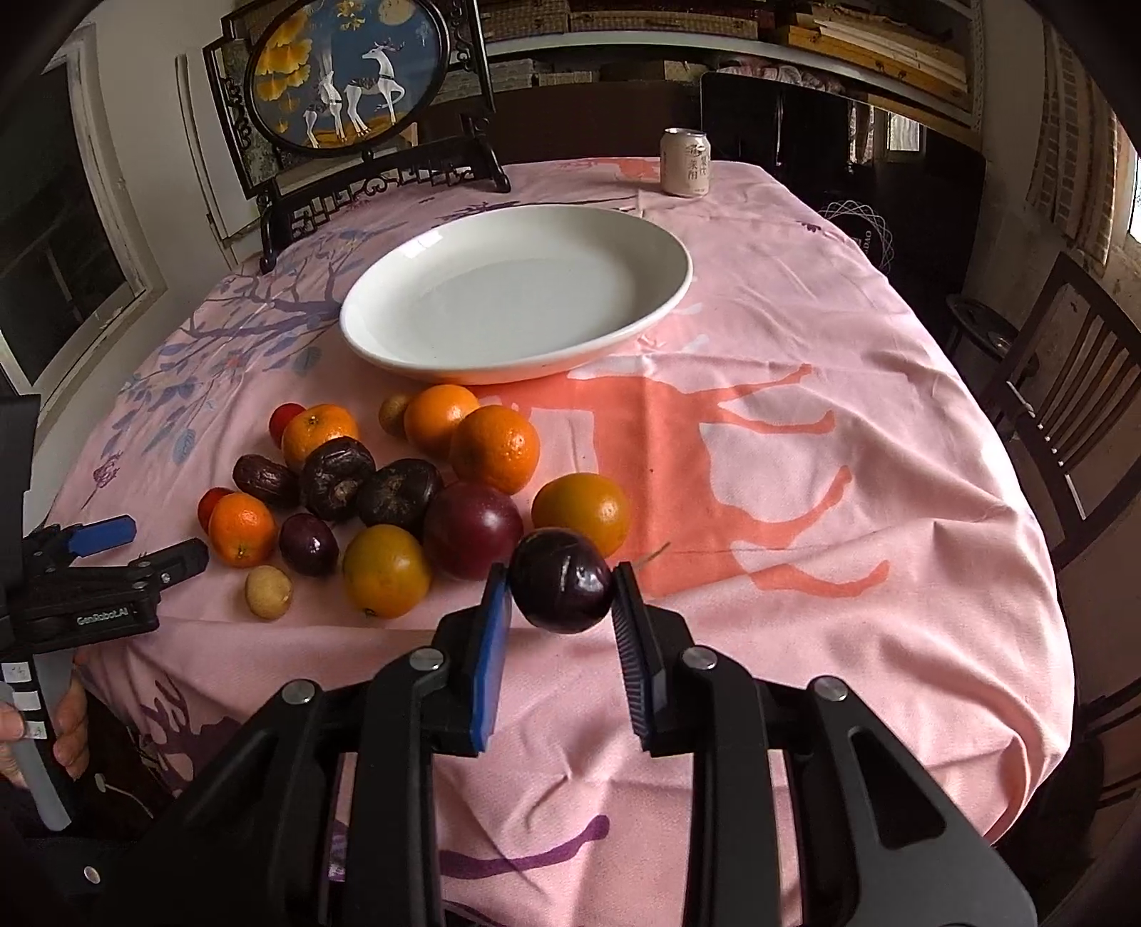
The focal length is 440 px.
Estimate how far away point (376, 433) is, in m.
0.239
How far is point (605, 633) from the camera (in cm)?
14.9
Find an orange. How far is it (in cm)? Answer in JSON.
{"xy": [493, 442], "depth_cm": 18.2}
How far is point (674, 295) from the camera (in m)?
0.242
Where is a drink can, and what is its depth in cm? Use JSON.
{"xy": [683, 146], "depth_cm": 42.3}
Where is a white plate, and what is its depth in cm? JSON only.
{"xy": [513, 294], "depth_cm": 31.3}
